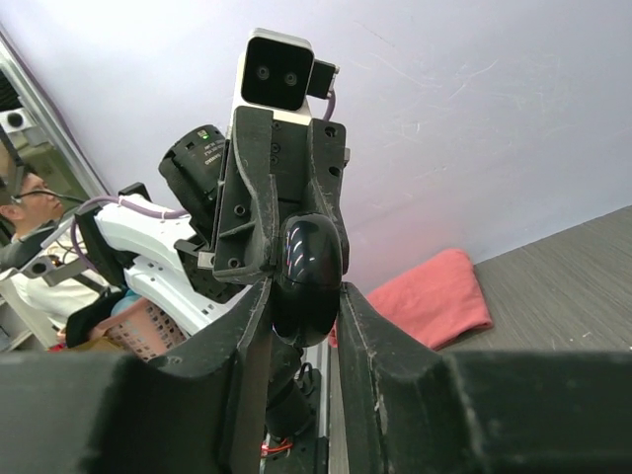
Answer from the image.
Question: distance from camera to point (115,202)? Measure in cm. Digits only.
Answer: 46.7

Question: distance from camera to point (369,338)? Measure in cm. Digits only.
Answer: 8.8

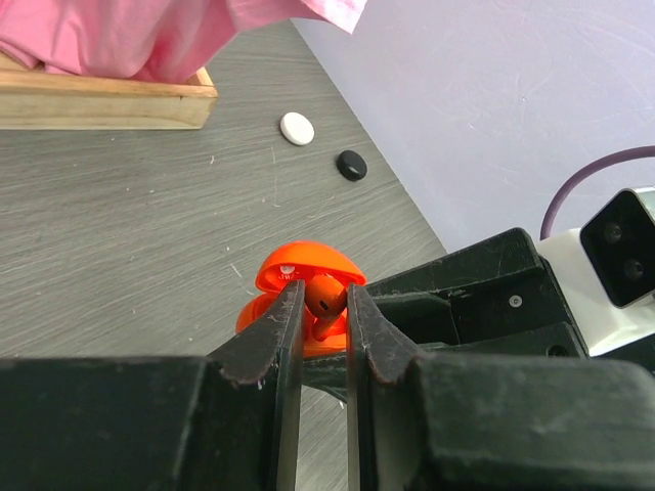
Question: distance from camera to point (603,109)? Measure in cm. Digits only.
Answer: 51.4

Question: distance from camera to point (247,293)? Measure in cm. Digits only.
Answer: 39.6

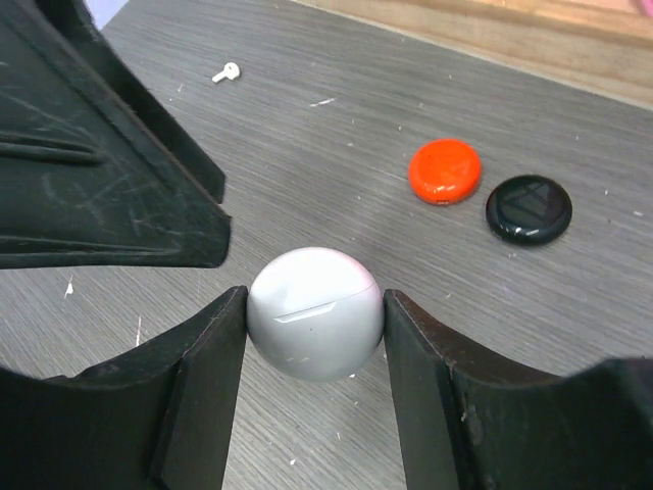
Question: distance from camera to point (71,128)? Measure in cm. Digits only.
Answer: 8.2

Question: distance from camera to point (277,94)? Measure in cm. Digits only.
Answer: 39.1

